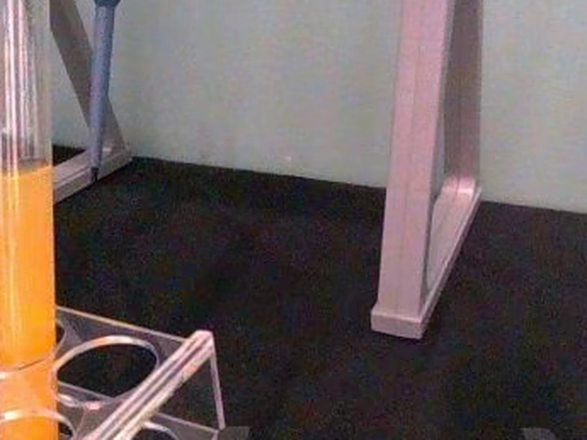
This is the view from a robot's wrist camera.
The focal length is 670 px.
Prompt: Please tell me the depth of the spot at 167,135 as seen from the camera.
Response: The depth is 55.4 centimeters.

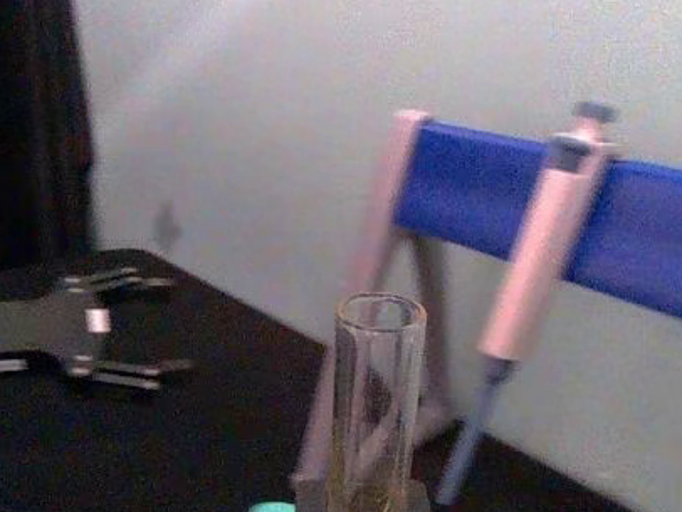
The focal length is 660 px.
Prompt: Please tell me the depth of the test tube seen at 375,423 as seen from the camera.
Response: The depth is 12.1 centimeters.

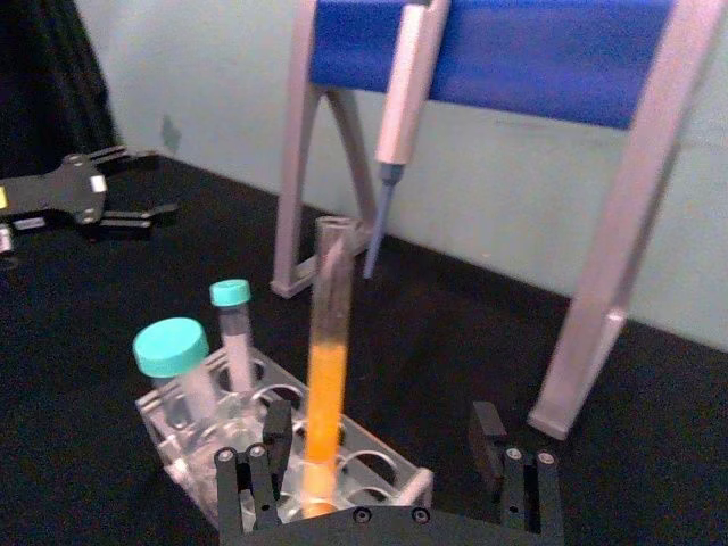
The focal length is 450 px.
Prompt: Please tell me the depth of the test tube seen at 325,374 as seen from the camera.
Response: The depth is 23.0 centimeters.

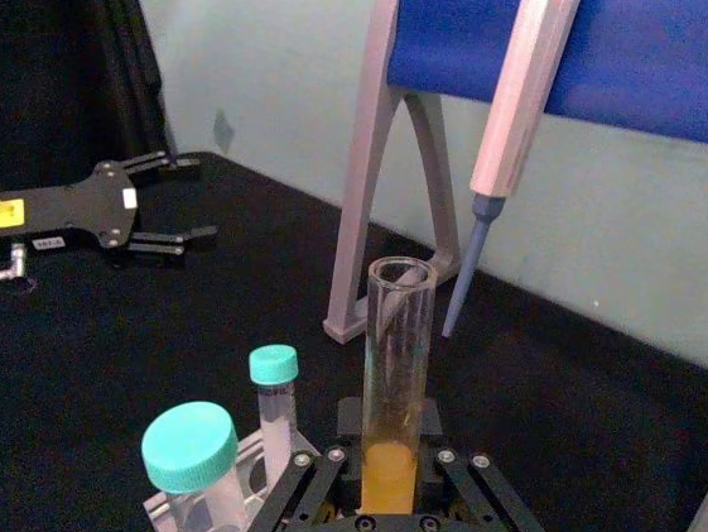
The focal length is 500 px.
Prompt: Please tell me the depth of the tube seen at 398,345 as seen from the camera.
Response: The depth is 12.1 centimeters.

